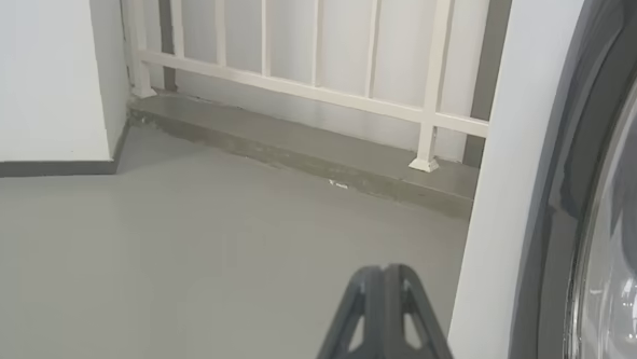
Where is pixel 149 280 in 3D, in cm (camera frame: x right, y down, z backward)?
(-30.7, 18.7, -98.2)

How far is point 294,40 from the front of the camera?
1537 mm

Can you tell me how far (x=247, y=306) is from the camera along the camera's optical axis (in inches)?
36.77

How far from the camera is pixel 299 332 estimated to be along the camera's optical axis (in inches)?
34.86

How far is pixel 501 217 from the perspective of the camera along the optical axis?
50.9 cm

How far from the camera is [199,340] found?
0.847 m

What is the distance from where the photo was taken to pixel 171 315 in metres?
0.895

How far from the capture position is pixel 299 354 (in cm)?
83.6

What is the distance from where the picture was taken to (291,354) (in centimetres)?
83.5

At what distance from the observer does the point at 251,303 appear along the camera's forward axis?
3.108 feet
